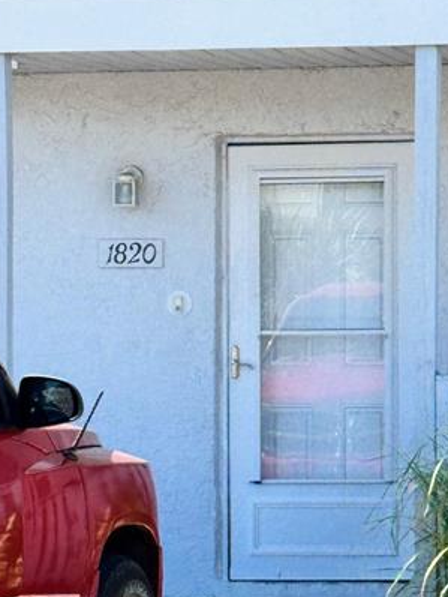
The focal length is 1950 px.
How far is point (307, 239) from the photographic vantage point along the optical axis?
35.2 feet

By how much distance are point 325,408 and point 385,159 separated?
4.58 ft

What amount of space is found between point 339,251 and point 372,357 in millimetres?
610

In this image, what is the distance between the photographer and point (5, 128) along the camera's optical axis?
31.5 ft

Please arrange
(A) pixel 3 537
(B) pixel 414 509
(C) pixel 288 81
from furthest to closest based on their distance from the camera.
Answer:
(C) pixel 288 81
(B) pixel 414 509
(A) pixel 3 537

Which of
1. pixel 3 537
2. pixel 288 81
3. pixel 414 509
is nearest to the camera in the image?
pixel 3 537

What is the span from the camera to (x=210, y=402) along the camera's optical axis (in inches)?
420

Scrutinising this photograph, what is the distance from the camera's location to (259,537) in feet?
34.8

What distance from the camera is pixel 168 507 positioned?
1070 cm

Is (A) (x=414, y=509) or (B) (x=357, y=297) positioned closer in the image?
(A) (x=414, y=509)

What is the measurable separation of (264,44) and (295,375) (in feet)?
7.03

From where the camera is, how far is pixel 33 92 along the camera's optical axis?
428 inches

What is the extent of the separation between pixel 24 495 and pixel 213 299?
5089 mm

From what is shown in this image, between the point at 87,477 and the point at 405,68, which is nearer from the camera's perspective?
the point at 87,477

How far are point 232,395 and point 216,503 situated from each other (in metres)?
0.60

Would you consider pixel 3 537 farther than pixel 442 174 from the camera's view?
No

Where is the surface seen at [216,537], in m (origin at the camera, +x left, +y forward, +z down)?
(0.04, 10.63, 1.30)

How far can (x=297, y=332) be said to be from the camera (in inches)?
421

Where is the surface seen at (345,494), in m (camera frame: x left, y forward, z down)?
(-0.66, 10.56, 1.06)

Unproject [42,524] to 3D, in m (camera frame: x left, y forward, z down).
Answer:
(0.54, 5.77, 0.67)

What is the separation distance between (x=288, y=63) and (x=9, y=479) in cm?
502

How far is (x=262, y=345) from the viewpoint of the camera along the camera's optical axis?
422 inches

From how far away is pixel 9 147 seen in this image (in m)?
9.63
